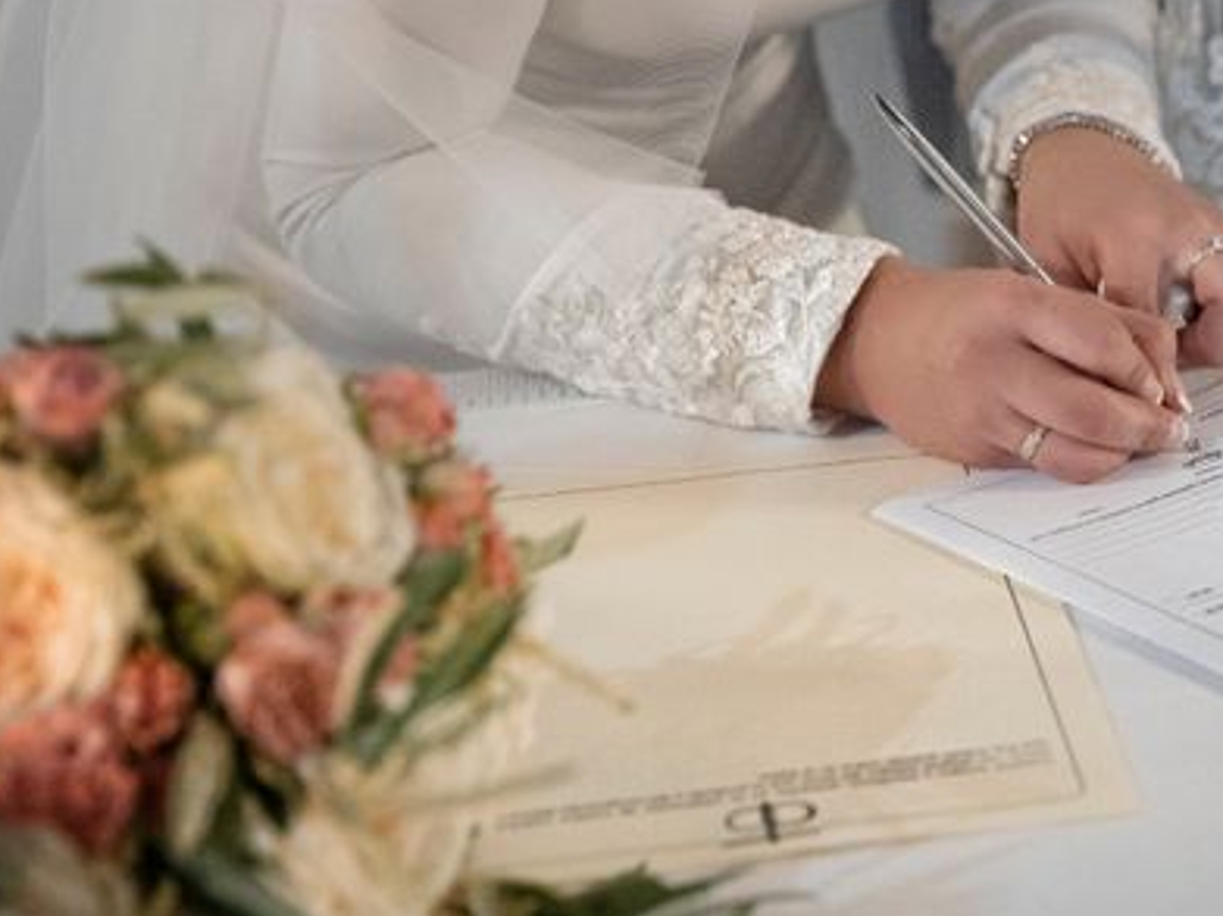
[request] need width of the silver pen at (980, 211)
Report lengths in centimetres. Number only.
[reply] 0.8
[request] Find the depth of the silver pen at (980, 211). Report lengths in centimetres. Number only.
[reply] 120.3
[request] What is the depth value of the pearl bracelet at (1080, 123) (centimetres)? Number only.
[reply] 131.8
